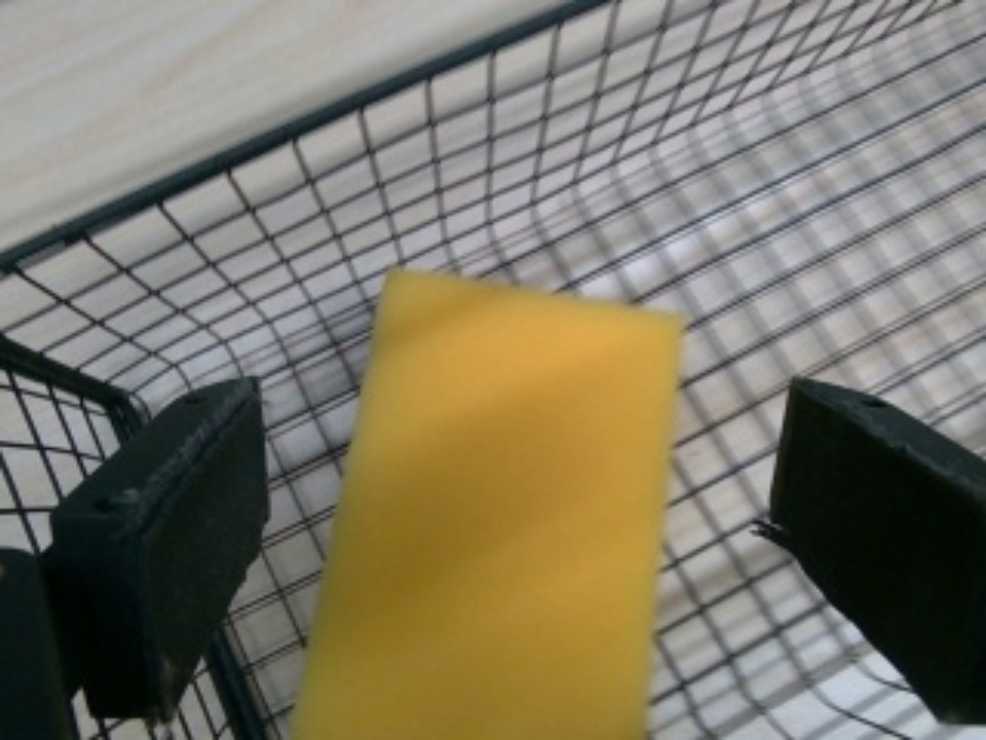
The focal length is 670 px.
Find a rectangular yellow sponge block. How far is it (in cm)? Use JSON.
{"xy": [482, 630], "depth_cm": 13.5}
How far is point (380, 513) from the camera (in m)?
0.141
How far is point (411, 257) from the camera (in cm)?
18.3
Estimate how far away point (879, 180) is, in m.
0.193
